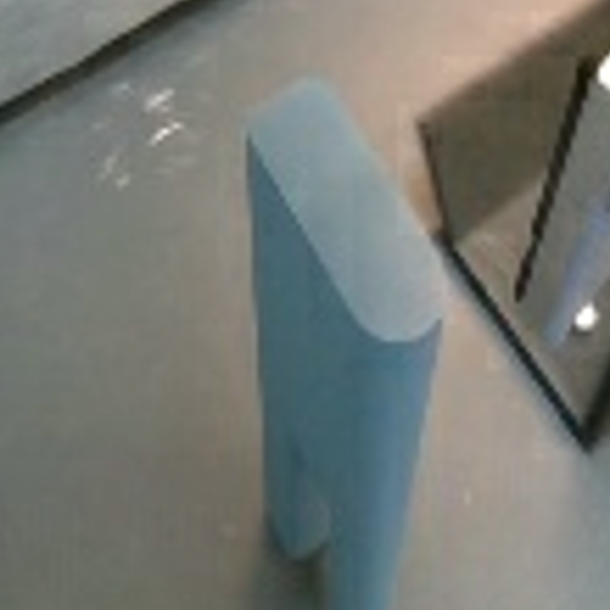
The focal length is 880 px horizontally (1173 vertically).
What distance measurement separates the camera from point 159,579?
0.297 m

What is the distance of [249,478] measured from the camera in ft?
1.024

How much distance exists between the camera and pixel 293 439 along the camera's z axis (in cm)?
23.4

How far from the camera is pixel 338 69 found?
39.4 cm

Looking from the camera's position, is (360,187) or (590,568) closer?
(360,187)

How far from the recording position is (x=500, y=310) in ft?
1.093

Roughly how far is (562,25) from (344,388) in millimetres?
222

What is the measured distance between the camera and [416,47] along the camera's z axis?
0.401 m

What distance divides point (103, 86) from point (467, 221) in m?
0.167

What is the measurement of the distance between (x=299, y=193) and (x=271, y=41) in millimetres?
239

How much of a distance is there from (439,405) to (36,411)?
148 mm

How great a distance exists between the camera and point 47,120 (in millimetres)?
380

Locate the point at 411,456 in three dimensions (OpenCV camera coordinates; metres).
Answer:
(0.024, 0.025, 0.196)

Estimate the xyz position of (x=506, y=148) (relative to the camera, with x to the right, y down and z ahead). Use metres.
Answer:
(0.081, -0.047, 0.350)

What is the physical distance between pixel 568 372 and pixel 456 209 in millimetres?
63

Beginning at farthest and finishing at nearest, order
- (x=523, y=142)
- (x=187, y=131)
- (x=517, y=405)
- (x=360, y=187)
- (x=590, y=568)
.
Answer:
(x=187, y=131) → (x=523, y=142) → (x=517, y=405) → (x=590, y=568) → (x=360, y=187)

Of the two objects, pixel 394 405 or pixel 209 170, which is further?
pixel 209 170

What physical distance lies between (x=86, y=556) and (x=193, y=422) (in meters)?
0.051

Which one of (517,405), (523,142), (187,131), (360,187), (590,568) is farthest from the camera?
(187,131)

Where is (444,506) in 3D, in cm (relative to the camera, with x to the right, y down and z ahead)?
(4.9, 5.2, 30.9)

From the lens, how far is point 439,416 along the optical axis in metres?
0.323

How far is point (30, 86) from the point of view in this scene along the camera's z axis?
0.377 m

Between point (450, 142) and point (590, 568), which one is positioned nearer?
point (590, 568)
